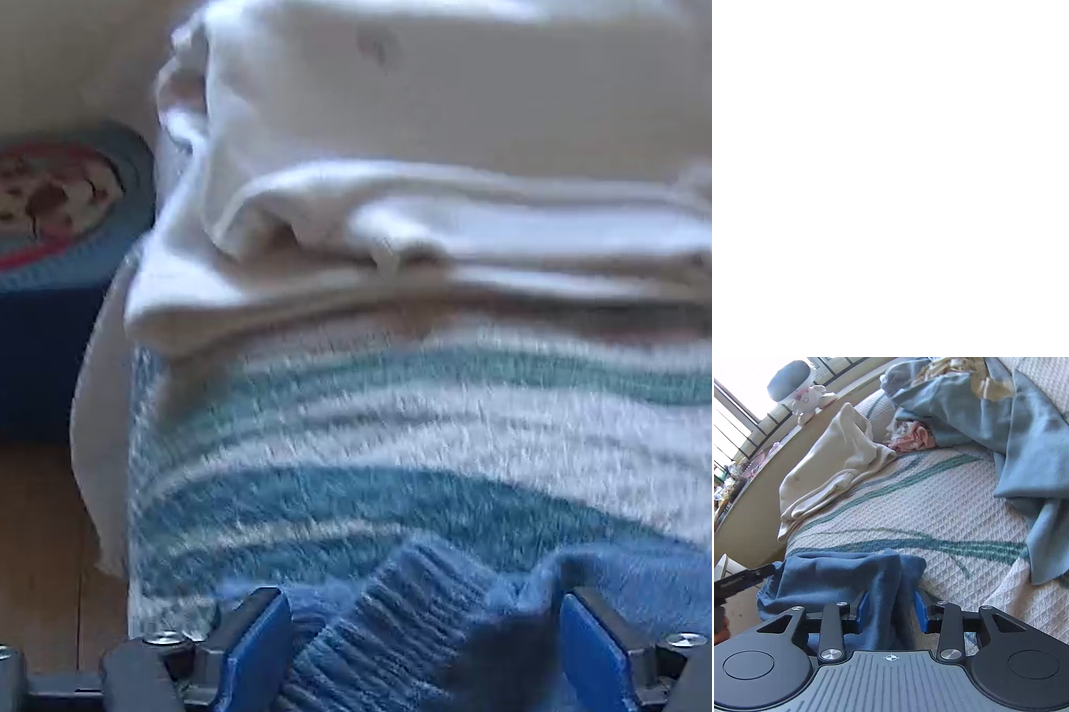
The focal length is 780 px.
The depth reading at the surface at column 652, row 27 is 33.4 cm.
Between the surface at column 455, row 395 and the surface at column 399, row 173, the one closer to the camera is the surface at column 455, row 395.
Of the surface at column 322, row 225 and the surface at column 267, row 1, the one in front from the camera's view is the surface at column 322, row 225.
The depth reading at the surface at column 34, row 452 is 71.0 cm.
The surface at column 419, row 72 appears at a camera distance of 32.9 cm.
